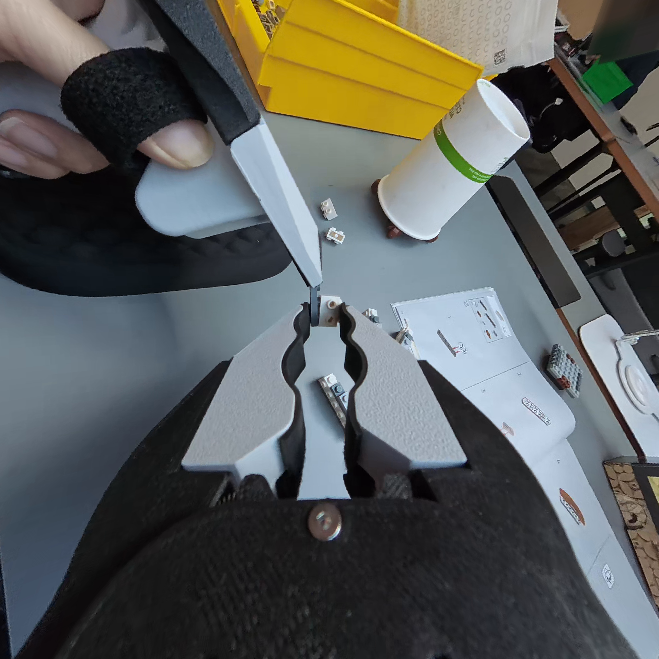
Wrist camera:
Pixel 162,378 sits 0.164 m from the camera.
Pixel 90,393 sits 0.147 m from the camera.
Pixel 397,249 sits 0.303 m from the camera.
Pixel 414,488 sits 0.063 m from the camera.
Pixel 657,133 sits 2.893 m from the camera.
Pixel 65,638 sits 0.041 m from the camera.
